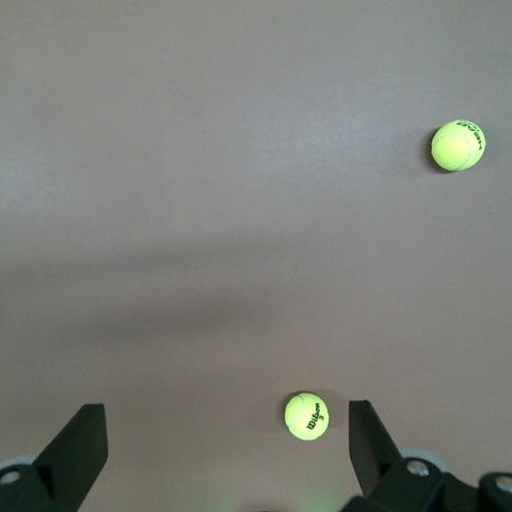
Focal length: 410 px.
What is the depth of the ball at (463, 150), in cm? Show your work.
Actual span: about 6.7 cm
Opposite edges: (440, 127), (476, 163)
Apparent span = sqrt((476 - 440)^2 + (163 - 127)^2) = 51 px
Depth = focal length * actual span / apparent span = 410 * 6.7 / 51 = 53.9 cm
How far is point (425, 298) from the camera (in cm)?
63.5
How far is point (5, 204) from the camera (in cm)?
63.3
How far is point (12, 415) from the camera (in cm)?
70.0
